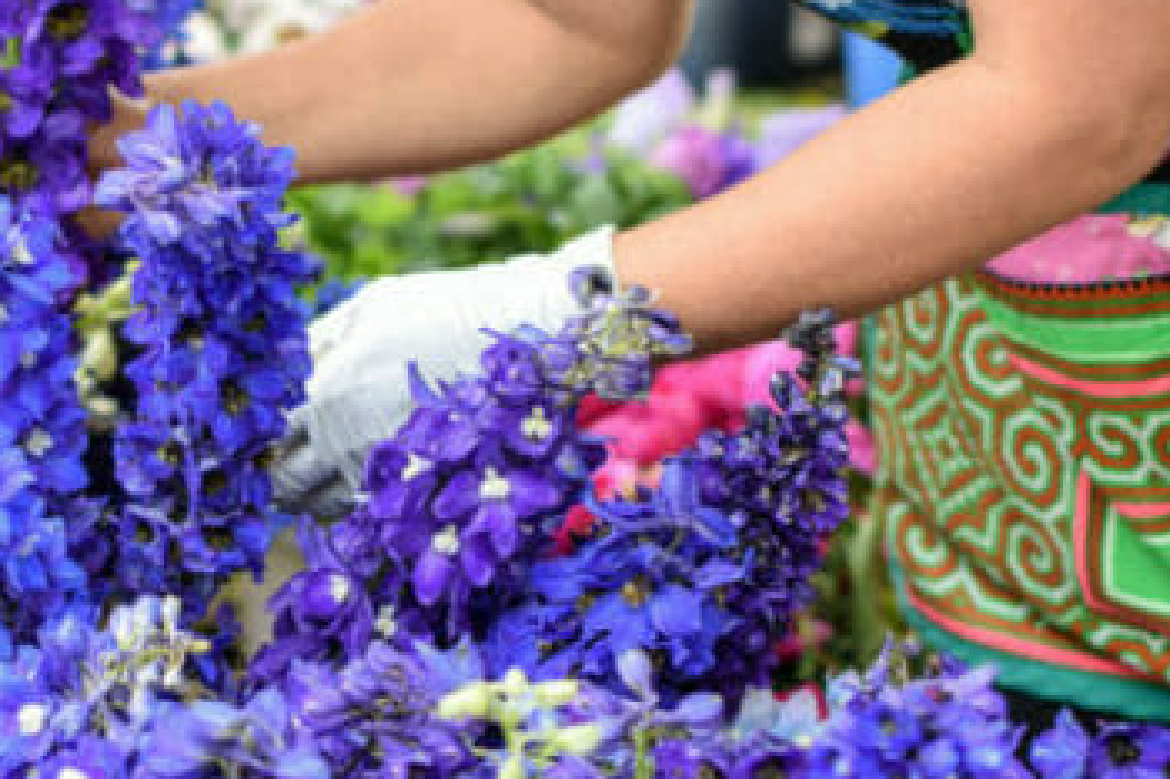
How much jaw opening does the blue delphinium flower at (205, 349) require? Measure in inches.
2.7 in
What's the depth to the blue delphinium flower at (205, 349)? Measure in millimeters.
1377 mm
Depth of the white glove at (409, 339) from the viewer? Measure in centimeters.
151.9 cm
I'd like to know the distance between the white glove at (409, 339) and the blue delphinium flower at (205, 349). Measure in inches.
6.4 in
